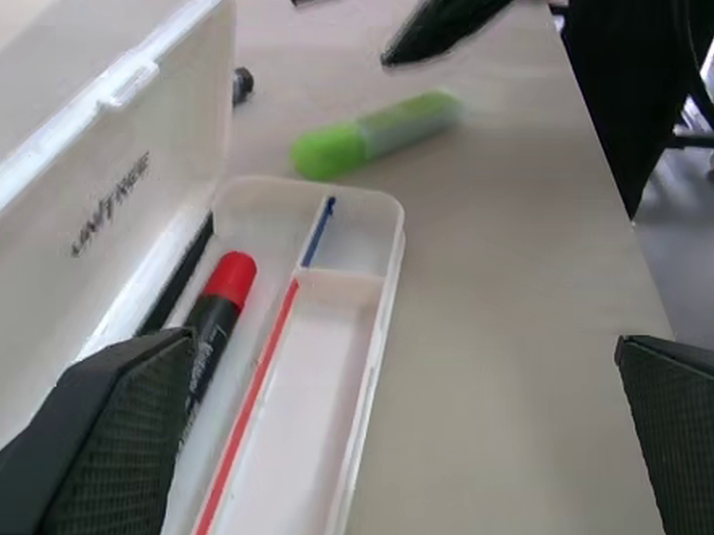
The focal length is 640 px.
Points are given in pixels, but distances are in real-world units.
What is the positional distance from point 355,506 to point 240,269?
108mm

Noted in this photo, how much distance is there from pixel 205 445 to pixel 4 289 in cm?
8.1

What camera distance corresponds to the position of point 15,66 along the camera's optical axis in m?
0.41

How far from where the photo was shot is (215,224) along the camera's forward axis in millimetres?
290

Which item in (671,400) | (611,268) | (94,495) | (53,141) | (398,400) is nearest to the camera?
(94,495)

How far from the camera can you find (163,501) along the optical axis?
8.5 cm

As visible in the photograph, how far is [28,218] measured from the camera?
0.16 m

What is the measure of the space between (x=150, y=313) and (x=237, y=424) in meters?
0.06

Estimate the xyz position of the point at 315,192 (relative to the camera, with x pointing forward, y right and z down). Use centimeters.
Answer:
(30.1, -1.9, -3.5)

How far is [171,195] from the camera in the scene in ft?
0.84

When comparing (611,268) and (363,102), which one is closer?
(611,268)

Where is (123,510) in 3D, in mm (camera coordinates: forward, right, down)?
(70, -26, 27)

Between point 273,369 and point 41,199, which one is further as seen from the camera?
point 273,369

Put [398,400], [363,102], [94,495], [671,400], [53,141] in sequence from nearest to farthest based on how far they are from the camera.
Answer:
[94,495] < [671,400] < [53,141] < [398,400] < [363,102]

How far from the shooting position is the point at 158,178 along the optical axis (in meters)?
0.24

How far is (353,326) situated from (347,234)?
59 millimetres

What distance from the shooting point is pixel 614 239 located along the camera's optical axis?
0.30 meters

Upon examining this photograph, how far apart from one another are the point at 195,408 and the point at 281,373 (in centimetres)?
3.3

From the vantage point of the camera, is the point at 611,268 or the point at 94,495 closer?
the point at 94,495

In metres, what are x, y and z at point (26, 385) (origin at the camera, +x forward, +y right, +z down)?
(0.175, -0.091, 0.033)

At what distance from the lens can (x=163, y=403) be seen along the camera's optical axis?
8.6 centimetres

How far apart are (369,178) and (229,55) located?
97 millimetres

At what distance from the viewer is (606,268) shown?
286 mm
